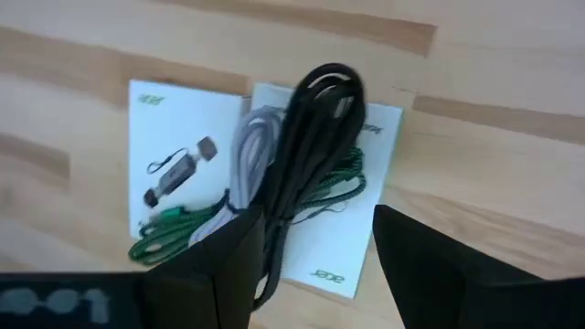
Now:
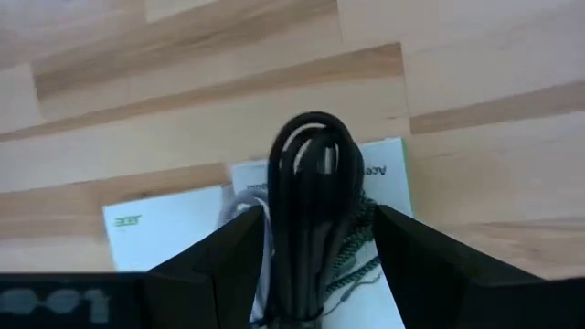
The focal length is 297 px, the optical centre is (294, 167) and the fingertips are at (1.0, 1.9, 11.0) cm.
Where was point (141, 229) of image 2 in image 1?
[161, 111]
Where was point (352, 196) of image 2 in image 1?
[347, 141]
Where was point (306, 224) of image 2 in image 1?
[307, 149]
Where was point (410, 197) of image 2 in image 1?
[391, 158]
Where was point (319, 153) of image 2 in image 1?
[335, 99]
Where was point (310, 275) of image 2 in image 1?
[294, 189]
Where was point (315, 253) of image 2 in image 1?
[305, 174]
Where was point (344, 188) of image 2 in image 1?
[343, 134]
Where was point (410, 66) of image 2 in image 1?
[437, 51]
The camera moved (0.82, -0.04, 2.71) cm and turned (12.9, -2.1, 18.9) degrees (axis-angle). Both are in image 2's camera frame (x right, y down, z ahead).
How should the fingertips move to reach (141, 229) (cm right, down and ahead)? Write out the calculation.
Same point in image 1: (161, 111)
Lens distortion: small
Corrected for the turn = (161, 111) rotated by (-12.9, 2.1, -18.9) degrees = (174, 221)
Parallax in x = 174 - 141 = 33 px
Pixels from centre = 174 - 294 = -120 px
Depth = (focal length * move right - pixels from centre * move ahead) / parallax = (297 * 0.82 - (-120) * 2.71) / 33 = (243.54 - (-325.2)) / 33 = 568.74 / 33 = 17.2 cm
Right of the camera = (x - centre x) * depth / focal length = (141 - 294) * 17.2 / 297 = -8.9 cm
Down from the camera = (y - centre y) * depth / focal length = (229 - 167) * 17.2 / 297 = 3.6 cm
Offset = (right, down, depth) - fingertips = (-8.9, 3.6, 17.2) - (1.0, 1.9, 11.0) = (-9.9, 1.7, 6.2) cm
Is that point where the fingertips would close? no
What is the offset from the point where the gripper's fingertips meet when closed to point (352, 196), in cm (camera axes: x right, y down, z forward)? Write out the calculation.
Same point in image 1: (347, 141)
Lens distortion: small
Corrected for the turn = (347, 141) rotated by (-12.9, 2.1, -18.9) degrees = (358, 189)
Parallax in y = 189 - 196 = -7 px, too small to triangulate
Depth by eye ≈ 10.8 cm
Right of the camera = (x - centre x) * depth / focal length = (352 - 294) * 10.8 / 297 = 2.1 cm
Down from the camera = (y - centre y) * depth / focal length = (196 - 167) * 10.8 / 297 = 1.1 cm
Offset = (right, down, depth) - fingertips = (2.1, 1.1, 10.8) - (1.0, 1.9, 11.0) = (1.1, -0.8, -0.2) cm
Is that point where the fingertips would close? yes
